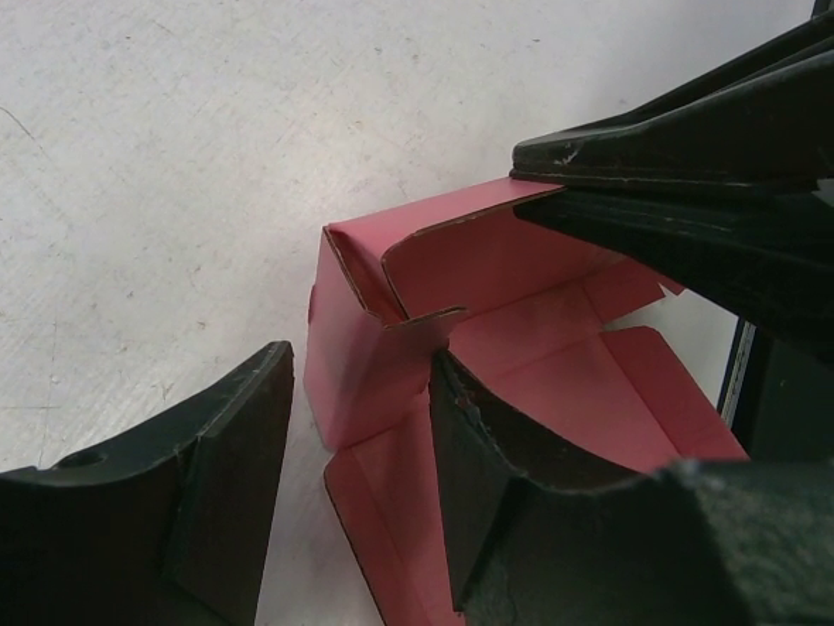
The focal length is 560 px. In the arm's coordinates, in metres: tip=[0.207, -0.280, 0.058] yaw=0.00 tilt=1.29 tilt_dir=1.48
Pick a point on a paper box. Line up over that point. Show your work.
Paper box: at (417, 279)
Spot straight below the gripper: (360, 357)
Gap right in the image ~ 0.017 m
Gap up in the image ~ 0.025 m
Image right, in the arm's axes = (cos(yaw), sin(yaw)) = (cos(0.00), sin(0.00)) = (1.000, 0.000)
Image up, in the arm's axes = (-sin(yaw), cos(yaw)) = (0.000, 1.000)
Move = gap right * image right + gap up * image up = 0.017 * (1.000, 0.000) + 0.025 * (0.000, 1.000) = (0.017, 0.025) m
New position = tip + move = (0.207, -0.280) + (0.017, 0.025) = (0.224, -0.255) m
Length of the move = sqrt(0.017**2 + 0.025**2) = 0.030 m
Lined up to begin with (within 0.02 m)? 0.030 >= 0.02, so no
